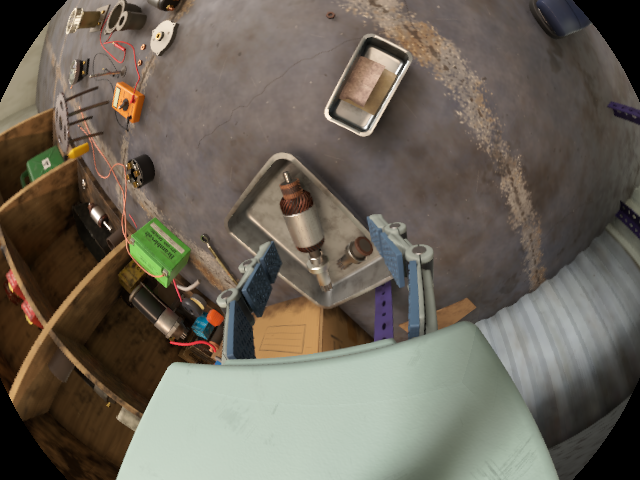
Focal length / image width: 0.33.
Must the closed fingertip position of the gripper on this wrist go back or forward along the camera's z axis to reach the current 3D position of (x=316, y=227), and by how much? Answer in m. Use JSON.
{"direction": "forward", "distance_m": 0.154}

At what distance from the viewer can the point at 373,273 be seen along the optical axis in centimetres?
37.2

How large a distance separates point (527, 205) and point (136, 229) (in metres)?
1.03

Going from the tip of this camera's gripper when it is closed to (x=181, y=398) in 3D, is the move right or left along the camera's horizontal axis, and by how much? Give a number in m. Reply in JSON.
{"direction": "left", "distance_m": 0.039}

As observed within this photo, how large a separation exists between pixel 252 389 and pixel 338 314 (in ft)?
1.50

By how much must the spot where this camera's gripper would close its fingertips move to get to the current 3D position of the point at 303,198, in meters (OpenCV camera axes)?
(-0.026, -0.068, 0.129)

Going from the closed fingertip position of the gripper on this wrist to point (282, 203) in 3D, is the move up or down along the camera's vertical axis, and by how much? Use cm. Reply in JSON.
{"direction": "up", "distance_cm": 6.2}

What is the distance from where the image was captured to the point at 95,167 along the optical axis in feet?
1.31

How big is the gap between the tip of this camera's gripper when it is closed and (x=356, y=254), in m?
0.18

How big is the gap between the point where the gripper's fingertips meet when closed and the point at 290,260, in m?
0.25

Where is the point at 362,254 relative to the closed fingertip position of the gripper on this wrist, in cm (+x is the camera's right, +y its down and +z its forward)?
(6.6, 1.5, 16.1)

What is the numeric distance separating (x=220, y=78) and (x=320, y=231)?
0.31 meters

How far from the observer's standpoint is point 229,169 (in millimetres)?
340

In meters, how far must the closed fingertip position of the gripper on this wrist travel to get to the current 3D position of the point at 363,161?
0.19

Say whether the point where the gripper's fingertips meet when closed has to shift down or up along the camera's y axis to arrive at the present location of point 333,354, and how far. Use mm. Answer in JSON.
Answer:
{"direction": "down", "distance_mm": 23}

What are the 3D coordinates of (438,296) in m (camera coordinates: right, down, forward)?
(0.271, 0.129, 0.416)

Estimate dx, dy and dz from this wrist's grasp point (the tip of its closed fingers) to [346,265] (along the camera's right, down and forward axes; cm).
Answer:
(4.6, 3.8, 20.5)

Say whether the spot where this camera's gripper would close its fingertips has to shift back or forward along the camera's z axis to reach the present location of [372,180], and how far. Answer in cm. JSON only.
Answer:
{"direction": "forward", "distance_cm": 13.7}

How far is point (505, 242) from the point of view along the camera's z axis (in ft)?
1.00

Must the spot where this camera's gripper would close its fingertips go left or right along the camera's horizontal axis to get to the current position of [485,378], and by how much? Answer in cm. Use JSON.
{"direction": "right", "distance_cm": 2.9}
